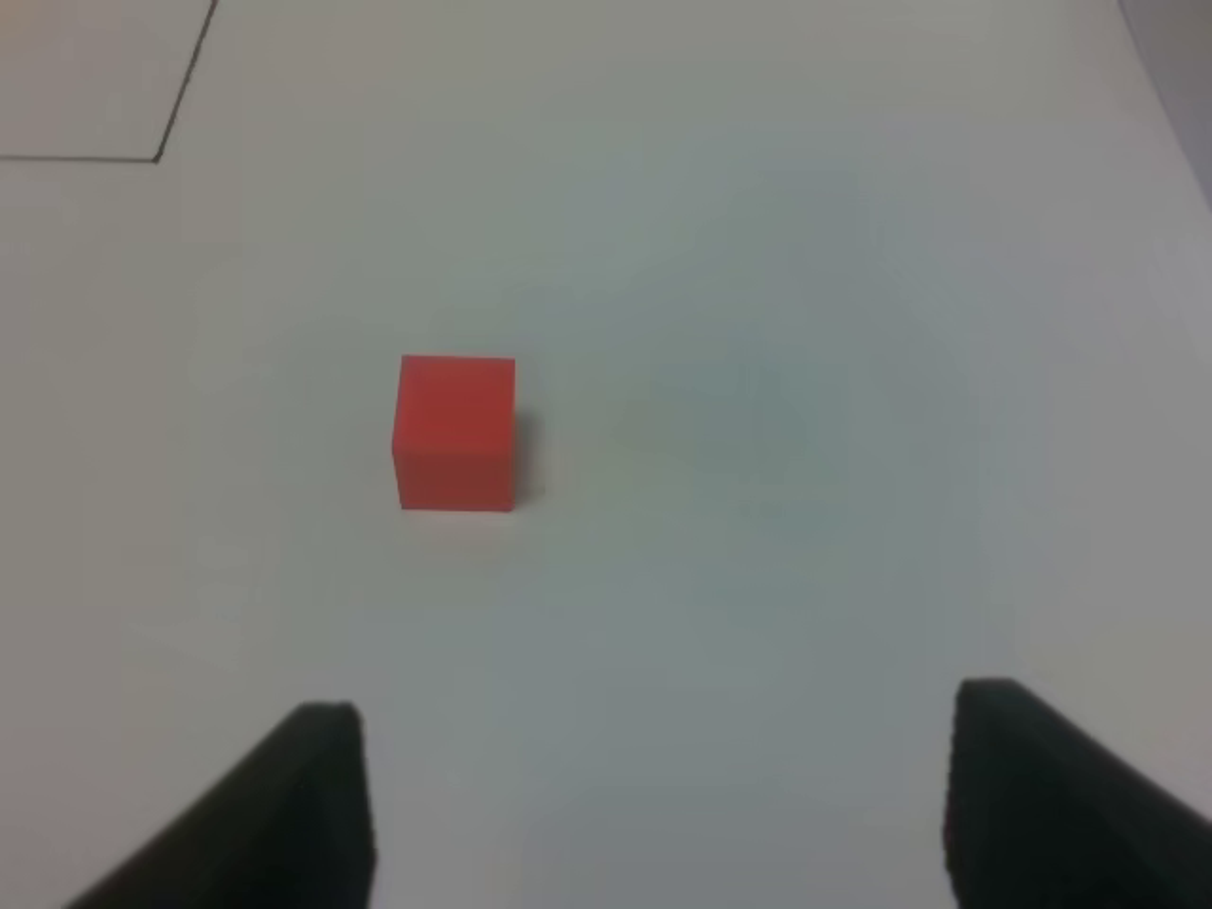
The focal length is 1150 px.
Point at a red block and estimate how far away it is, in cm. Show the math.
Pixel: (451, 444)
Edge pixels: (453, 356), (453, 510)
Apparent span = 510 - 356 = 154 px
True span ≈ 5.4 cm
Depth = focal length · true span / apparent span = 1150 · 5.4 / 154 = 40.3 cm
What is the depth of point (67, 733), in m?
0.353
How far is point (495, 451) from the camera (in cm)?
38.6
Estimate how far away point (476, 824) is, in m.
0.344
